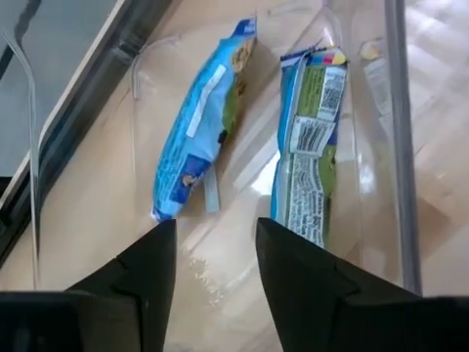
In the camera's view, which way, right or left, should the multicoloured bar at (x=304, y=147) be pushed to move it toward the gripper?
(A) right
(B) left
B
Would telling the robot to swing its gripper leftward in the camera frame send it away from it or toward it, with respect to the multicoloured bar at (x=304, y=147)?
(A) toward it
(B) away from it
B
